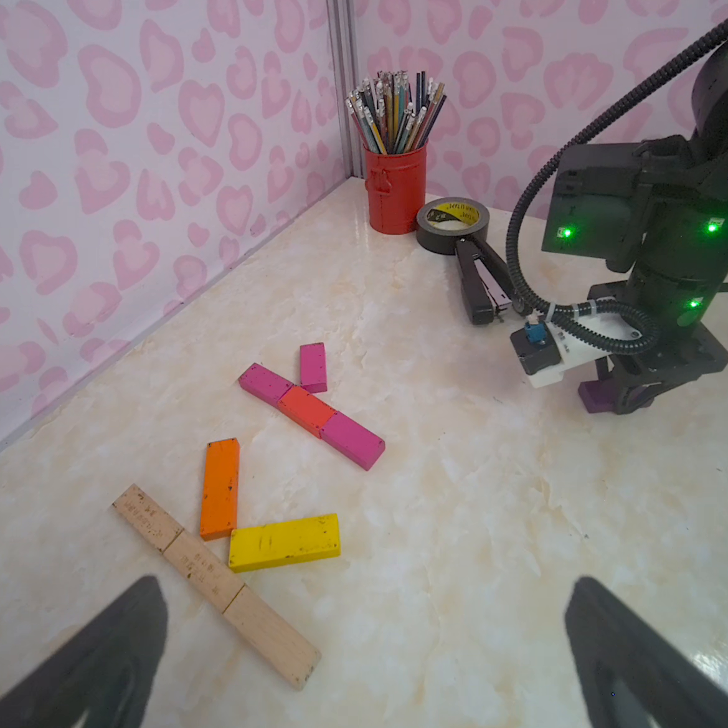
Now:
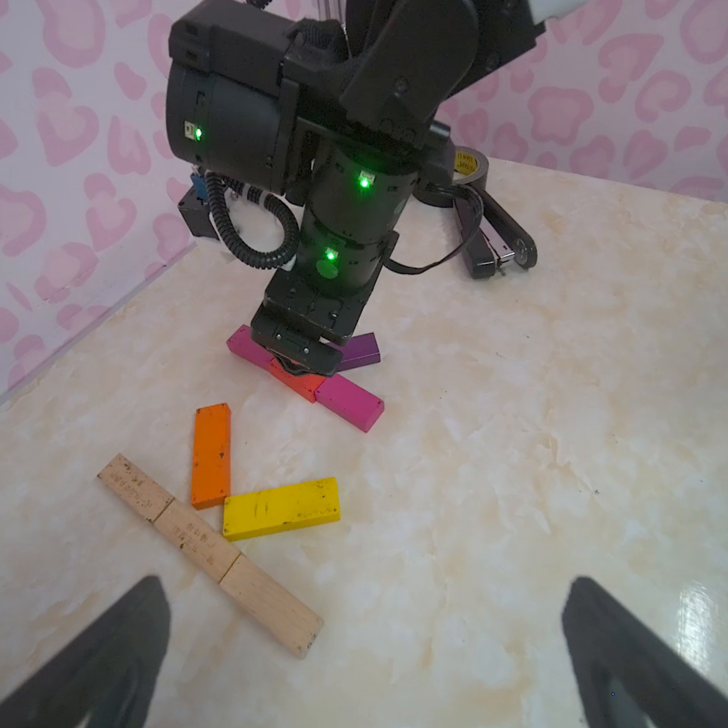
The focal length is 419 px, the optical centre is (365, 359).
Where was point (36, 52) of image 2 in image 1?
[80, 115]
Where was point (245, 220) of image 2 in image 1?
moved
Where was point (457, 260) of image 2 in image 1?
[458, 306]
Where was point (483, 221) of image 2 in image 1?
[483, 270]
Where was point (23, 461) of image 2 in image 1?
[43, 487]
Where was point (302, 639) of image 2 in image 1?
[300, 671]
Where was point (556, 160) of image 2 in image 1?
hidden
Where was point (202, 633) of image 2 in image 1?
[205, 661]
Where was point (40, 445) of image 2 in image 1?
[59, 473]
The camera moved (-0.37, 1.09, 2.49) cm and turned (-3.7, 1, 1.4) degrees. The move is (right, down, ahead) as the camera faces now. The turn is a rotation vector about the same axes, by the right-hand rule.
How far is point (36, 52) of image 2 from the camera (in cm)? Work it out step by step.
Same point in image 1: (80, 115)
Lens distortion: small, but non-square pixels can throw off triangulation
Depth ≈ 40.2 cm
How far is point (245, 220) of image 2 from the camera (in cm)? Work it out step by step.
Same point in image 1: it moved, so can't triangulate
Depth ≈ 21.7 cm
